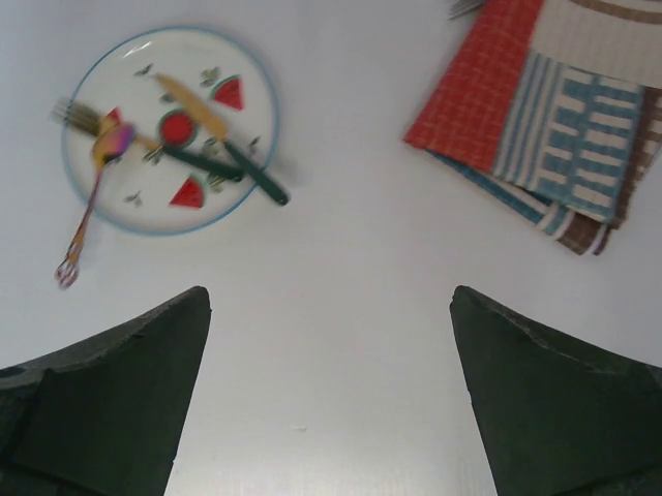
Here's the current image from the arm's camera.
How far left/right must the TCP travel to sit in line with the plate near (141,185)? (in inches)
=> Left 7.2 inches
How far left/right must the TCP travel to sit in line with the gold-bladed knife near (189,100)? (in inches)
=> Left 5.4 inches
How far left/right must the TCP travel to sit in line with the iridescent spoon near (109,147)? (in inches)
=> Left 8.2 inches
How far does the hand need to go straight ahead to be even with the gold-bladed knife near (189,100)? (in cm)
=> Approx. 27.5 centimetres
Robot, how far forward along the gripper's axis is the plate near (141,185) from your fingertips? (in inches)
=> Approx. 8.2 inches
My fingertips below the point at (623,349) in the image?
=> No
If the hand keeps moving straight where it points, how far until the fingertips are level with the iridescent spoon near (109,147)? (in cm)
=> Approx. 23.2 centimetres
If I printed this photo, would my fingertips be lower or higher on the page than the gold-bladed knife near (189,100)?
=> Lower
